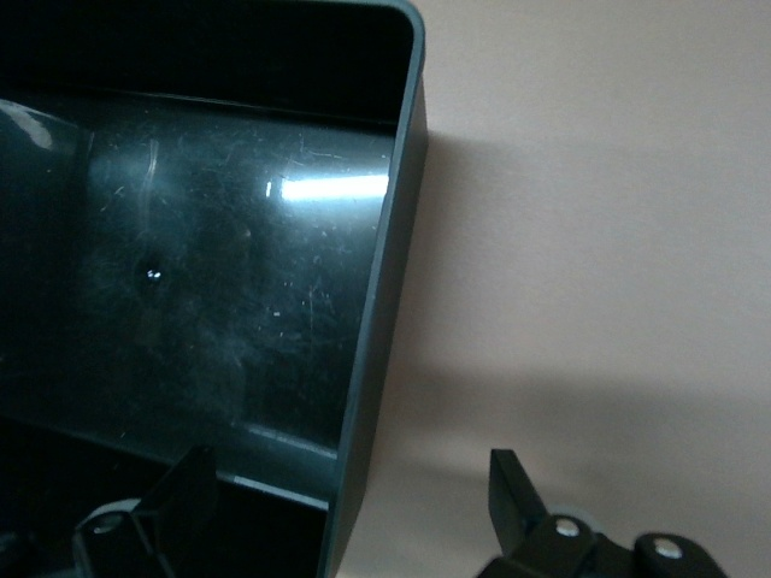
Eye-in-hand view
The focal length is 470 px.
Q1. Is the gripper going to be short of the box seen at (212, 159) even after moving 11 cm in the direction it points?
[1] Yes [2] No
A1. 1

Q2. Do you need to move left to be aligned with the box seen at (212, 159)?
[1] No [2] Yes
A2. 2

